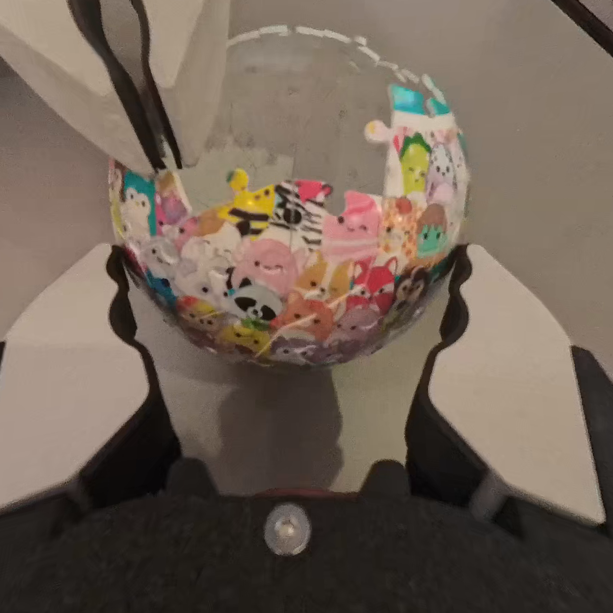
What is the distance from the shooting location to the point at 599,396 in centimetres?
7.6

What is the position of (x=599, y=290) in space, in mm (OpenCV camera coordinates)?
(173, -12, 233)

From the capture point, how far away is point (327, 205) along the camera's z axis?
90mm

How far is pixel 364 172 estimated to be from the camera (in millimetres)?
92

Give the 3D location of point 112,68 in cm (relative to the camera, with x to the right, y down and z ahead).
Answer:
(-4.1, -5.1, 7.3)

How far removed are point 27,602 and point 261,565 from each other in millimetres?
26

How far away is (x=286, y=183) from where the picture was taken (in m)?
0.09

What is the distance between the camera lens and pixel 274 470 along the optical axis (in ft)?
0.63

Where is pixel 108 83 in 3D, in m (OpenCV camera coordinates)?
(-0.042, -0.048, 0.074)

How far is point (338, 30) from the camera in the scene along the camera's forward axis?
0.880 feet

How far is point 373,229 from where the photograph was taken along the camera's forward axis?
0.311 feet

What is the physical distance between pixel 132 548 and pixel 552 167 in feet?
1.00

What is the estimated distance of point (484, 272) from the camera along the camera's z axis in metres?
0.11

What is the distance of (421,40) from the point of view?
0.898 feet
